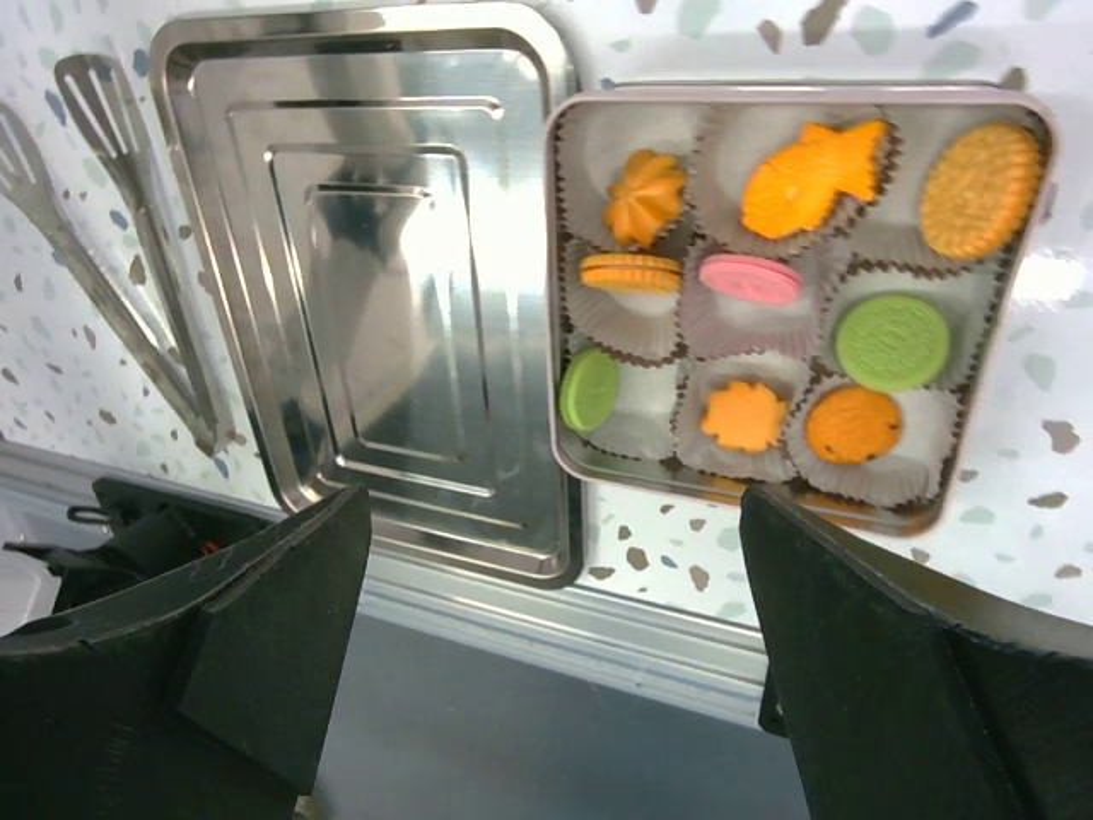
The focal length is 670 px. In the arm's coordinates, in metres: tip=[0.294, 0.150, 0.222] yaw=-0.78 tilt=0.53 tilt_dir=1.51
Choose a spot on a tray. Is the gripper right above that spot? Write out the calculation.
Tray: pixel (359, 149)
Where the gripper would land: (702, 283)
Offset right in the picture: about -0.196 m
Offset up in the picture: about 0.045 m
Picture right, in the arm's axes = (cos(yaw), sin(yaw)) = (cos(-0.78), sin(-0.78)) = (0.711, -0.703)
Picture up, in the arm's axes = (-sin(yaw), cos(yaw)) = (0.703, 0.711)
Move = offset right * picture right + offset up * picture up = -0.196 * (0.711, -0.703) + 0.045 * (0.703, 0.711) = (-0.108, 0.170) m
New position = tip + move = (0.294, 0.150) + (-0.108, 0.170) = (0.186, 0.320) m
Distance to move = sqrt((-0.108)^2 + 0.170^2) = 0.201 m
Lined up (within 0.02 m)? 0.201 >= 0.02, so no
